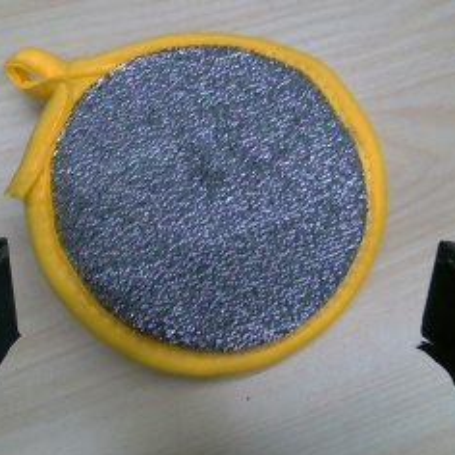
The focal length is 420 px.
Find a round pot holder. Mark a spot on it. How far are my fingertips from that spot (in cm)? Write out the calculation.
Where the fingertips would meet: at (217, 259), depth: about 11.4 cm
Round pot holder: at (199, 180), depth: about 14.0 cm
Forward = object depth - fingertip depth = 14.0 - 11.4 = 2.6 cm
Right of the fingertips: about -0.4 cm
Down from the fingertips: about -2.5 cm
Total distance = sqrt(forward^2 + right^2 + down^2) = sqrt(2.6^2 + (-0.4)^2 + (-2.5)^2) = 3.6 cm
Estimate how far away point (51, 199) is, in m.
0.143
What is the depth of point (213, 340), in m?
0.139
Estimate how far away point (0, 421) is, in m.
0.155
